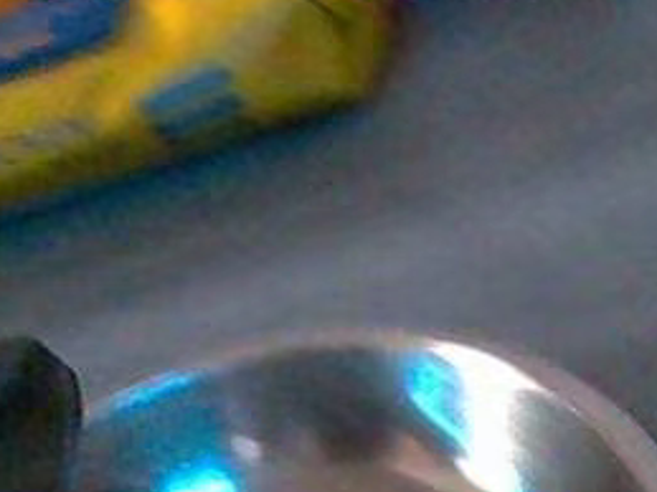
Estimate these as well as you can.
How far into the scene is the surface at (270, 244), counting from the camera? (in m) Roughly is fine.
0.30 metres
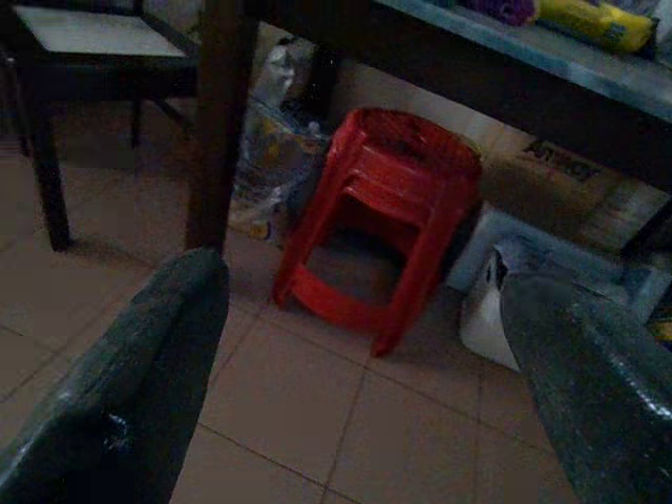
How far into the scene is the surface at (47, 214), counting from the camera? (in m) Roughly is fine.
0.87 metres
